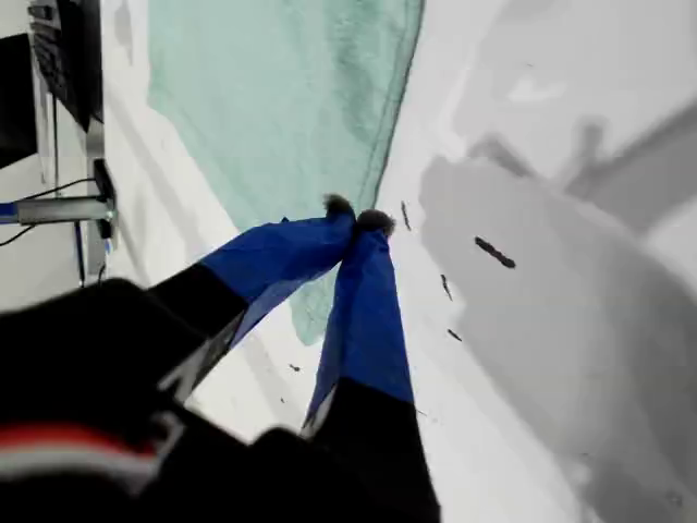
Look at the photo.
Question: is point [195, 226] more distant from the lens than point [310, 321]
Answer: yes

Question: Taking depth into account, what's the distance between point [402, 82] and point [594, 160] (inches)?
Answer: 3.2

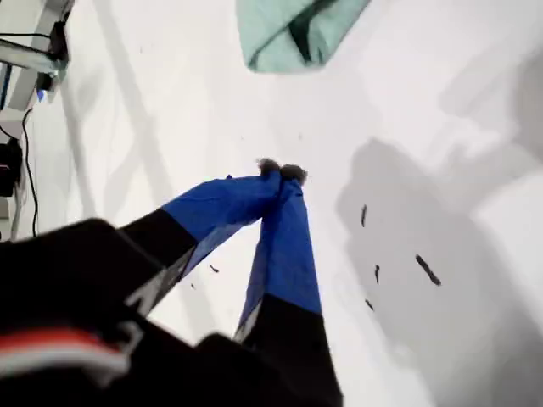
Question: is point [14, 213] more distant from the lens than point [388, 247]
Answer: yes

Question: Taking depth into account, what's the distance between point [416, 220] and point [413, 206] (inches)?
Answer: 0.3

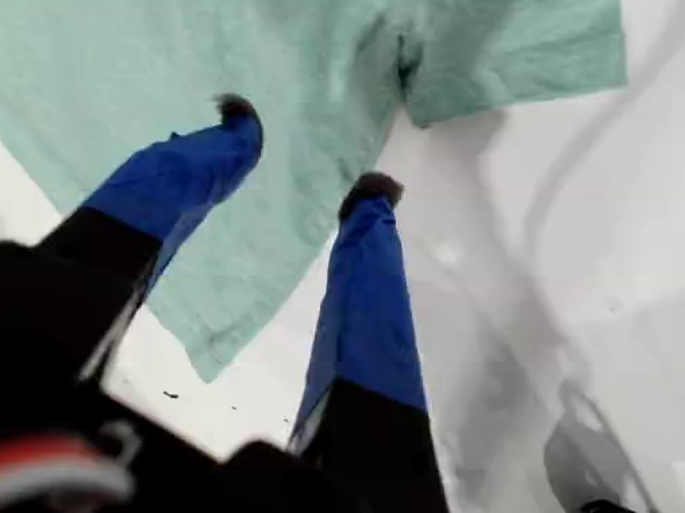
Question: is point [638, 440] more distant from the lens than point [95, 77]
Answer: no

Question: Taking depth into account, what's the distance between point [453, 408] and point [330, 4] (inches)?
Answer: 8.0

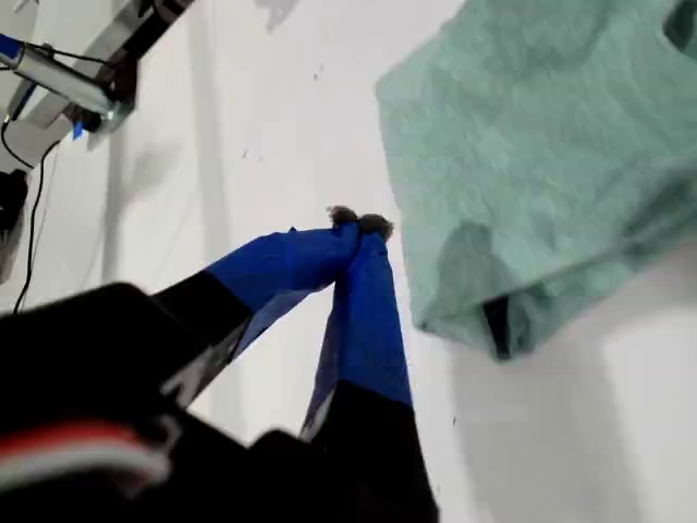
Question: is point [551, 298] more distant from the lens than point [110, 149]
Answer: no

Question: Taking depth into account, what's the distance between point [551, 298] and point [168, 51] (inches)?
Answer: 16.7

